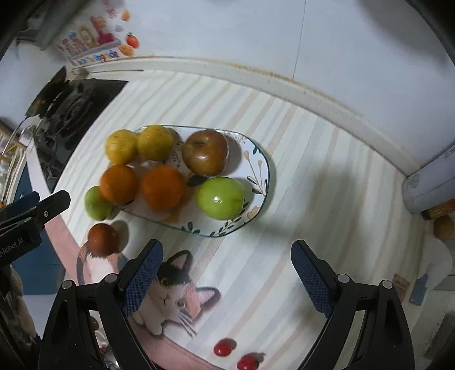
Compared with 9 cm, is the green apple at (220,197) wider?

No

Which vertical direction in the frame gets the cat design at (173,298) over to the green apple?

Up

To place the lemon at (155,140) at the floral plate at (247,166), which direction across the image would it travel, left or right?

Right

